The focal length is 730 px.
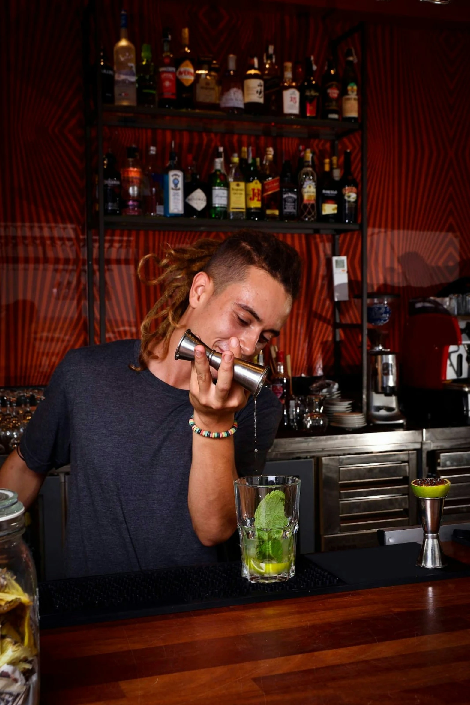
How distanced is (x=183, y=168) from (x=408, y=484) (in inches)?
72.6

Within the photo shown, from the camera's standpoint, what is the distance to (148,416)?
5.43 feet

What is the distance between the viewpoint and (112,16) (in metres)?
3.42

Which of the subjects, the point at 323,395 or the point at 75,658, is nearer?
the point at 75,658

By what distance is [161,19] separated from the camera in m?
3.51

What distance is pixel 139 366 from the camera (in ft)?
5.69

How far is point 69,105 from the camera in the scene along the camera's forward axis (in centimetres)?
340

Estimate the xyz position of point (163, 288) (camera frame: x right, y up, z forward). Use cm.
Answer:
(-35, 32, 362)

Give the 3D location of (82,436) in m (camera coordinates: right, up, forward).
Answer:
(-0.34, -0.19, 1.64)

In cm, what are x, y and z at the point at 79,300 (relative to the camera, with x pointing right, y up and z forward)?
(-74, 25, 347)

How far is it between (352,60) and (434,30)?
72cm

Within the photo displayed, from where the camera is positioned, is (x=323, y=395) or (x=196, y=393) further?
(x=323, y=395)

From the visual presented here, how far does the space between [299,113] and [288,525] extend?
107 inches

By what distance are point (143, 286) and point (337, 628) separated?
106 inches

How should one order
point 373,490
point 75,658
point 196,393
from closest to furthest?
point 75,658 → point 196,393 → point 373,490

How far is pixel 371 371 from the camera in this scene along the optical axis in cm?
348

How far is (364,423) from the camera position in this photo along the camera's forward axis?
3336 mm

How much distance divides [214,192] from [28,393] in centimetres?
123

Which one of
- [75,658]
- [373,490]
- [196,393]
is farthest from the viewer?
[373,490]

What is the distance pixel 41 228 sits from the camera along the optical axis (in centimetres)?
340

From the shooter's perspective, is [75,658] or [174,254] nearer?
[75,658]

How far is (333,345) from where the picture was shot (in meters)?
3.93

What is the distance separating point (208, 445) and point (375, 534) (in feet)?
6.46
